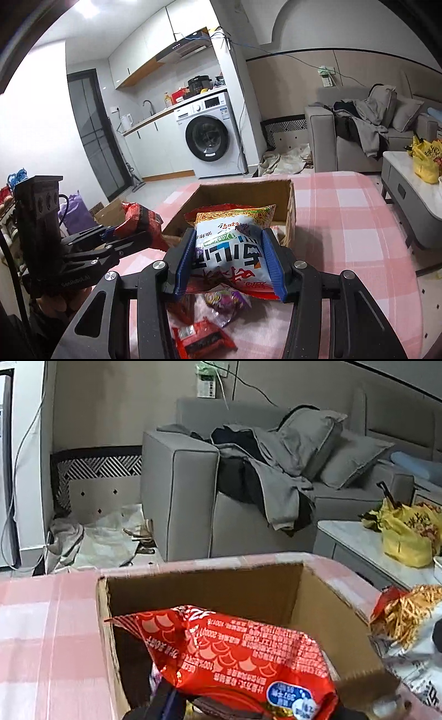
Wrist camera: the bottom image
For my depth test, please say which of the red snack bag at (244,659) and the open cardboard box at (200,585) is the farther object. The open cardboard box.
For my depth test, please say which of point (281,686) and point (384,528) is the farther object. Point (384,528).
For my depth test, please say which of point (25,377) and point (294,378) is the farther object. Point (294,378).
